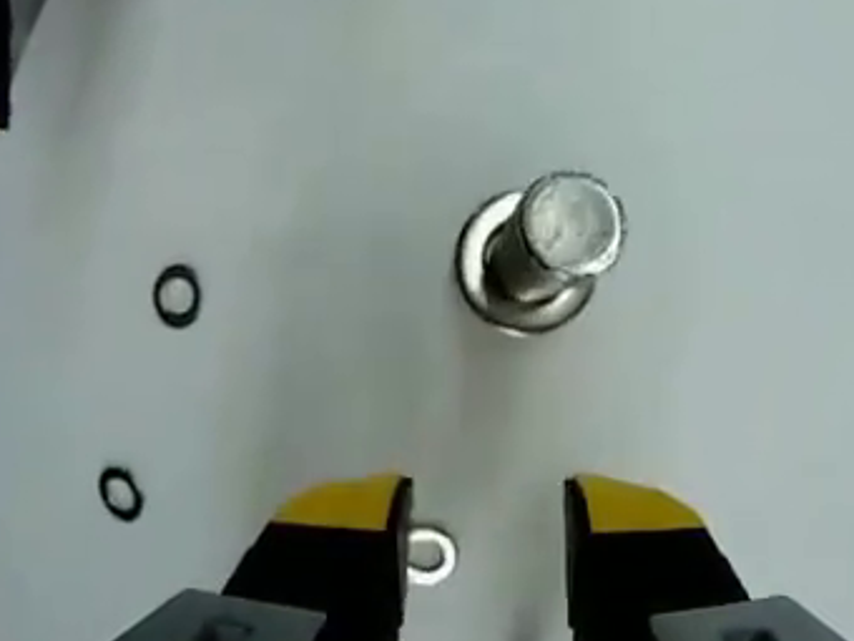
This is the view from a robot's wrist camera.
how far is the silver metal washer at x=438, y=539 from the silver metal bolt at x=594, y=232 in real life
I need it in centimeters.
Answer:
10.4 centimetres
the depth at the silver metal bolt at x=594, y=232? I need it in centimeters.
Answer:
8.2 centimetres
